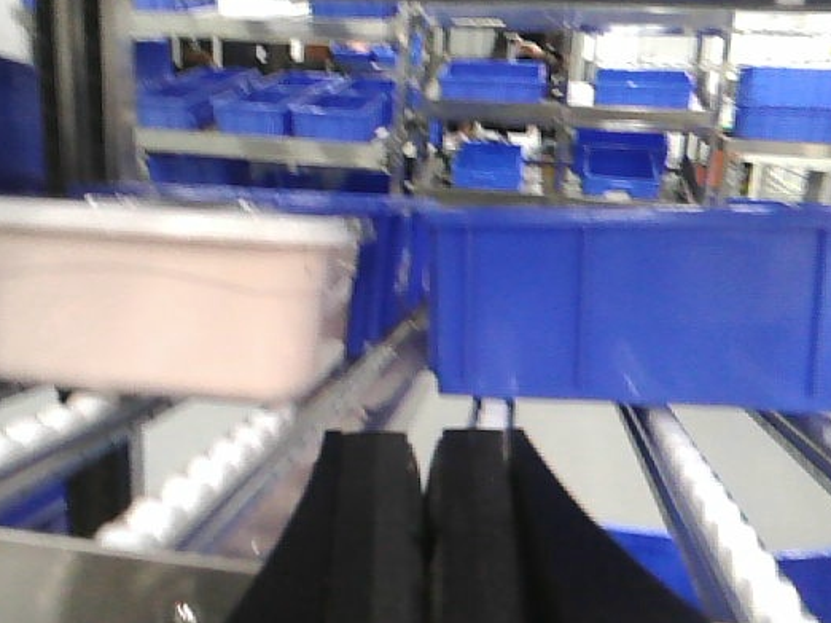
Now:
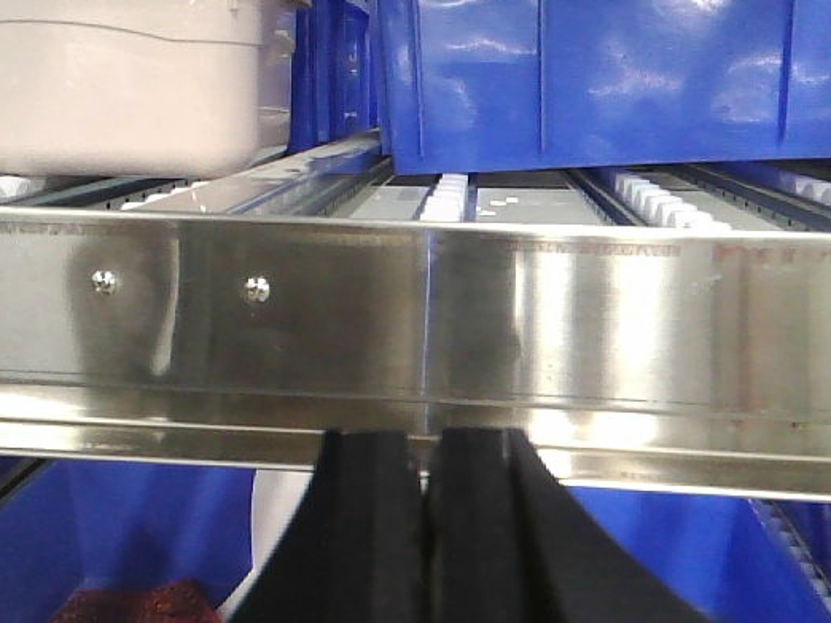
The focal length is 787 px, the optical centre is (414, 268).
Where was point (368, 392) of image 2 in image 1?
out of view
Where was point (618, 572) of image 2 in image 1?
on the gripper
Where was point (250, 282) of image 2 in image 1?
out of view
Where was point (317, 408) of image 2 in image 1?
out of view
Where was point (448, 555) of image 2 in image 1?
on the gripper
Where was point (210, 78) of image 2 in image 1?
[280, 324]
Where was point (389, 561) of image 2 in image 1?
on the gripper
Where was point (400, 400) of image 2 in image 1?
out of view
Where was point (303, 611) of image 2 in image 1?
on the gripper
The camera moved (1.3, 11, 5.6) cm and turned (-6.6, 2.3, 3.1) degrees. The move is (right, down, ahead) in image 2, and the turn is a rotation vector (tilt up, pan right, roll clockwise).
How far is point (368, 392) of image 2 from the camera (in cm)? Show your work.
In image 1: out of view, so can't triangulate
Depth by eye ≈ 29.1 cm
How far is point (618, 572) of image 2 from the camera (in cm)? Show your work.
In image 1: it moves with the camera, so can't triangulate
Depth by eye ≈ 8.0 cm
